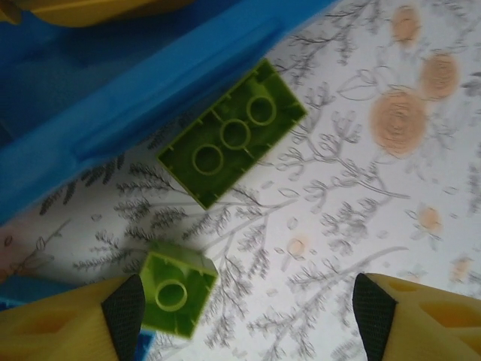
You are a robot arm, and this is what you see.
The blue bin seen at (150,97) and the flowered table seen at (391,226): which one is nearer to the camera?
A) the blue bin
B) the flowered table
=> A
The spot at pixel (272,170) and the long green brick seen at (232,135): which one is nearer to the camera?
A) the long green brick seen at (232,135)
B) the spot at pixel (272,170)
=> A
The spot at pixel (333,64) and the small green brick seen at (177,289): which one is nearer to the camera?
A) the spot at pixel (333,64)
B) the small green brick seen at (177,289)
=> B
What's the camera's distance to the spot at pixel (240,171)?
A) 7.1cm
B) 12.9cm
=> B
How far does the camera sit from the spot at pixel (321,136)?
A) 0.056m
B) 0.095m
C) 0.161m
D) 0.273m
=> C
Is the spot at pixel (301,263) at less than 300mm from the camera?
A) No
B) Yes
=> B
